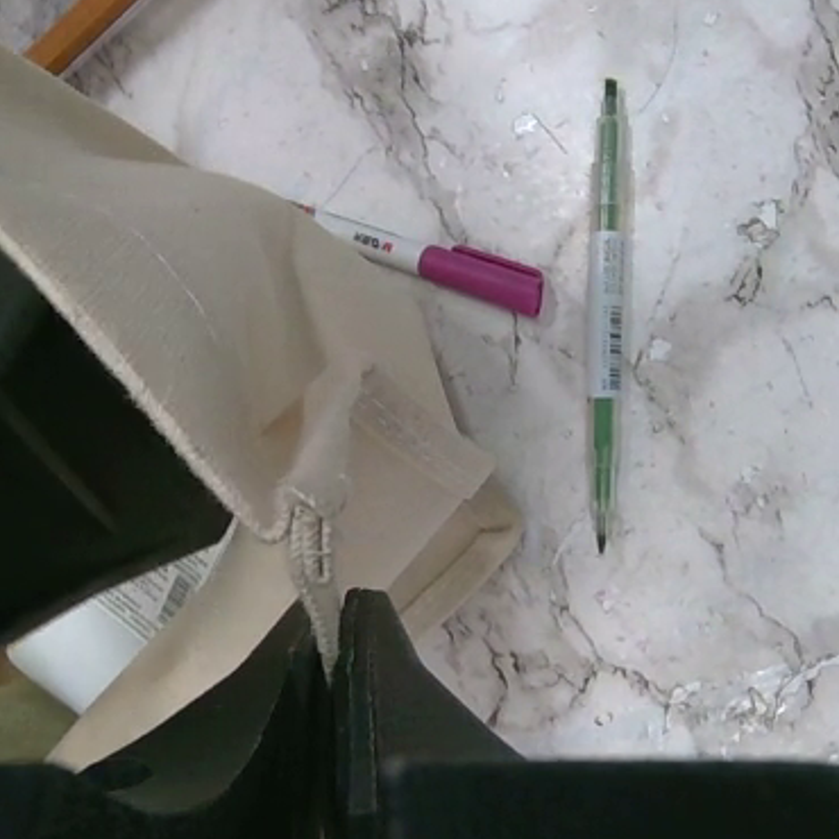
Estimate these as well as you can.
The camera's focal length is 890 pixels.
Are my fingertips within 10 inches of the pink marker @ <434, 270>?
Yes.
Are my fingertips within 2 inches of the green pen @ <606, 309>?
No.
